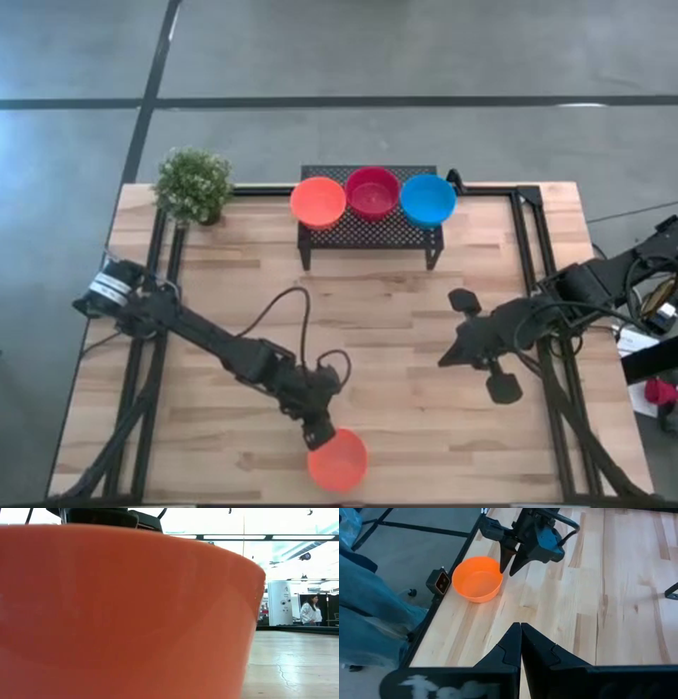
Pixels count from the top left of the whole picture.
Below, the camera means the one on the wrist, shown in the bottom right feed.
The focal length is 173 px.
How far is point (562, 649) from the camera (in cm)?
7.1
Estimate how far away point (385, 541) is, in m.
1.804
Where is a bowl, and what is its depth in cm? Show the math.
Location: (477, 578)
Opposite edges: (451, 579), (502, 579)
Apparent span = 502 − 451 = 51 px
Physical span ≈ 11.8 cm
Depth = focal length × physical span ÷ apparent span = 173 × 11.8 ÷ 51 = 40.0 cm
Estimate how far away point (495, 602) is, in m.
0.414
